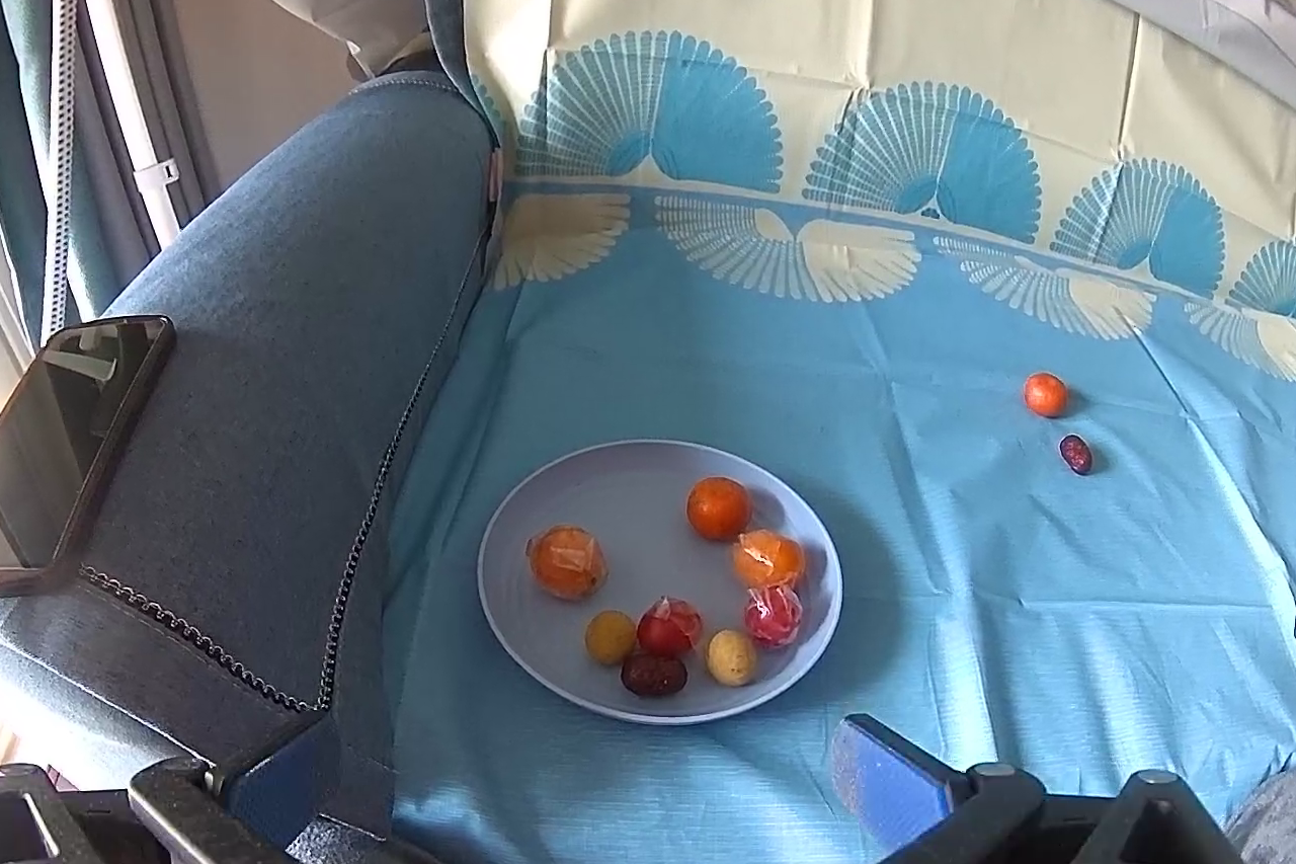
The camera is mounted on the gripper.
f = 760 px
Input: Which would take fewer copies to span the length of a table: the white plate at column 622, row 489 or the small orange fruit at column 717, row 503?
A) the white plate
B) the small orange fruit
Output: A)
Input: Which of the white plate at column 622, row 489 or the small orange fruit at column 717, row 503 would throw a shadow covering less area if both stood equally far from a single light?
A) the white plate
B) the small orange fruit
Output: B)
